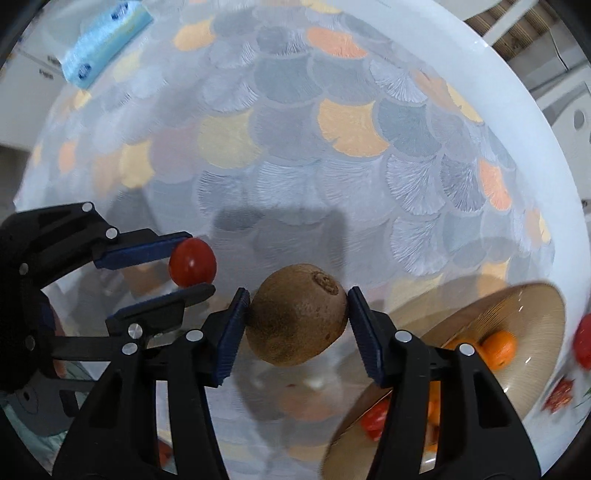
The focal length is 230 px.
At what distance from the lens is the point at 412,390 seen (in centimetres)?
4.7

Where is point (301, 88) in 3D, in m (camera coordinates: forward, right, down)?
(0.148, 0.004, -0.115)

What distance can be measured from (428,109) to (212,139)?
176 mm

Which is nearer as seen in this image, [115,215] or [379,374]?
[379,374]

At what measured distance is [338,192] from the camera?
6.06 inches

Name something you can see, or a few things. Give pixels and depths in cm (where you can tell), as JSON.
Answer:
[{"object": "bowl", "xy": [535, 332]}, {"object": "red fruit", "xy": [375, 419], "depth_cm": 13.3}, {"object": "kiwi", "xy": [297, 314], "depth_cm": 9.8}]

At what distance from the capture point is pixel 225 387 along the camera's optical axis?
163 mm

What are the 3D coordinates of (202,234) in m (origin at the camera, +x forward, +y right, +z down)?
(0.157, -0.068, -0.003)

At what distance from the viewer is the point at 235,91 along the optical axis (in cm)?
15.1

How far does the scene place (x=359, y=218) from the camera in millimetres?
154

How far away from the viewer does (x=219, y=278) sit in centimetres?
15.9

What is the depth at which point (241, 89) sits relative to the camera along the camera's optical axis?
15.0cm

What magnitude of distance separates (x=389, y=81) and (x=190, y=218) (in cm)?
19.3

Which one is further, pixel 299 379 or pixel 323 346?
pixel 299 379

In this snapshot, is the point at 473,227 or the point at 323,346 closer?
the point at 323,346

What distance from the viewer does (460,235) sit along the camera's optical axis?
15.1 centimetres

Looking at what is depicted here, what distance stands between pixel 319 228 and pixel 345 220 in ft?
0.061

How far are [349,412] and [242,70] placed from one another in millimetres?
288
